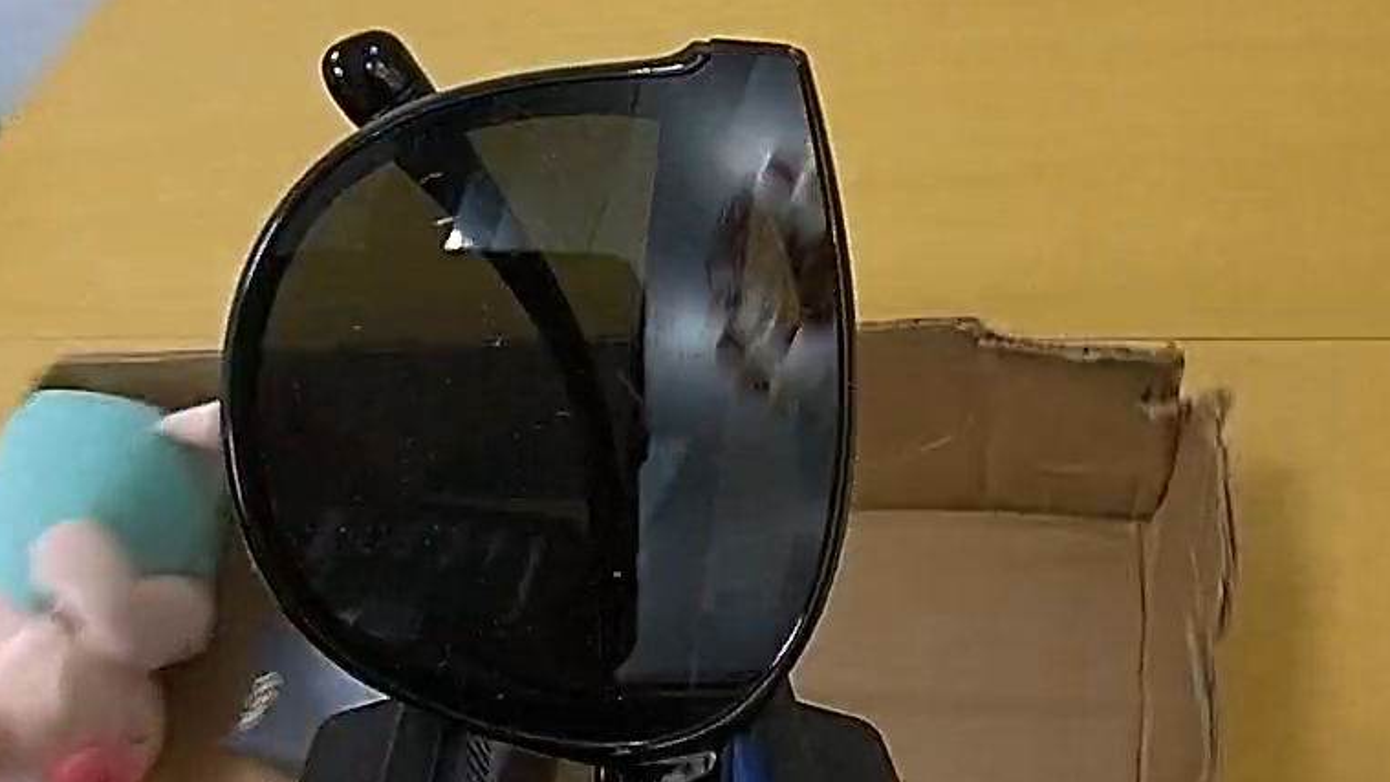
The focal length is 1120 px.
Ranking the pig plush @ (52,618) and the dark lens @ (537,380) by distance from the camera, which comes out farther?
The pig plush is further.
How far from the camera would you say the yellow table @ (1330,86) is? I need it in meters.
It's roughly 0.436 m from the lens.
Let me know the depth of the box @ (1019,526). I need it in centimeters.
Roughly 35.7 cm from the viewpoint.
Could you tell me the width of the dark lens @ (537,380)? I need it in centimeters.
My estimate is 6.0 cm.
